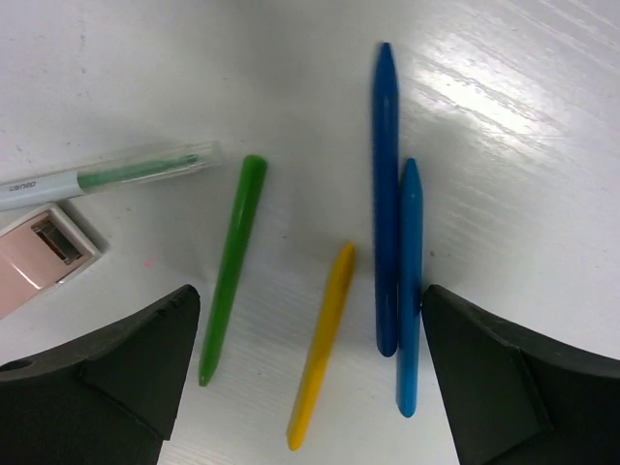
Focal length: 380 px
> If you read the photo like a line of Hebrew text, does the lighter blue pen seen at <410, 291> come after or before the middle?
Before
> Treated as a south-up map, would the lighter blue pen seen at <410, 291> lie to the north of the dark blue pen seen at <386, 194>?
Yes
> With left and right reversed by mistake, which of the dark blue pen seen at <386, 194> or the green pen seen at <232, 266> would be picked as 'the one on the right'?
The green pen
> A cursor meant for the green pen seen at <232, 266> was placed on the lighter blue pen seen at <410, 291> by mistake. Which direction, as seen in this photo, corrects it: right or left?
Left
